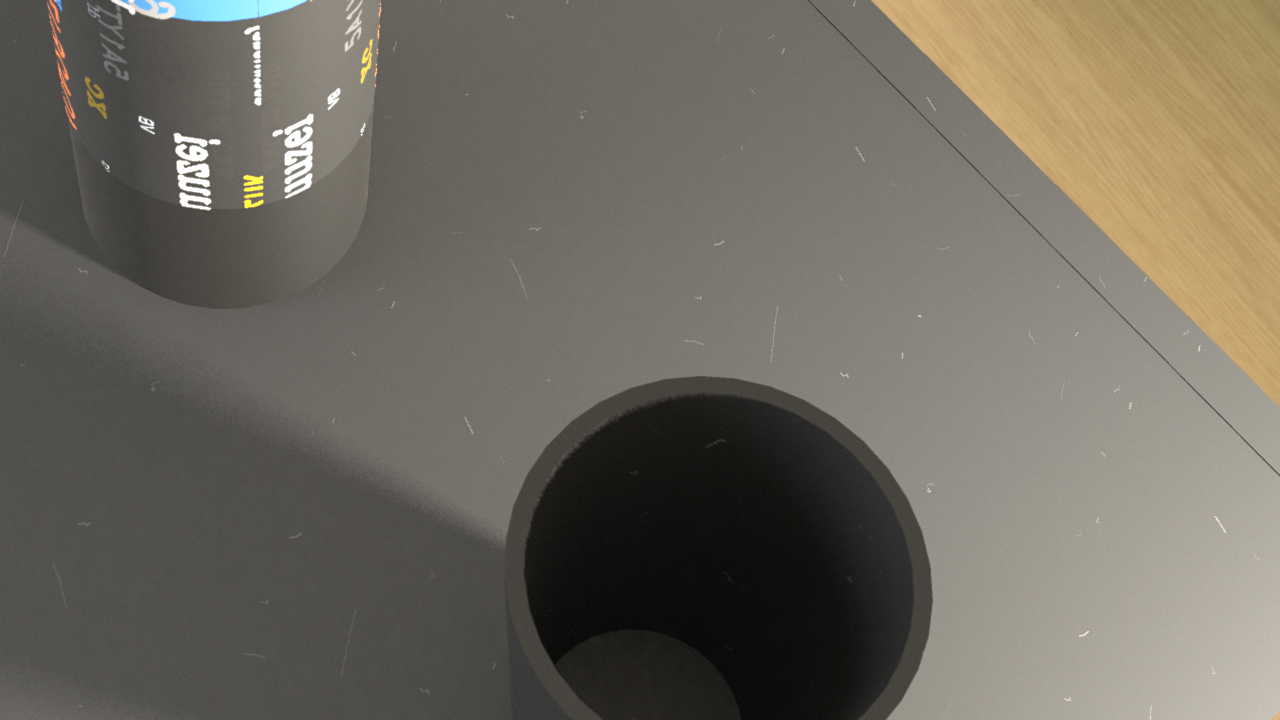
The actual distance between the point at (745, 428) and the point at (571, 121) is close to 0.139 m.
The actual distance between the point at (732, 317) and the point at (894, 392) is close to 0.038 m.
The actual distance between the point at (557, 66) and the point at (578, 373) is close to 0.078 m.
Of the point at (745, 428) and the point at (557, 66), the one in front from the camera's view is the point at (745, 428).
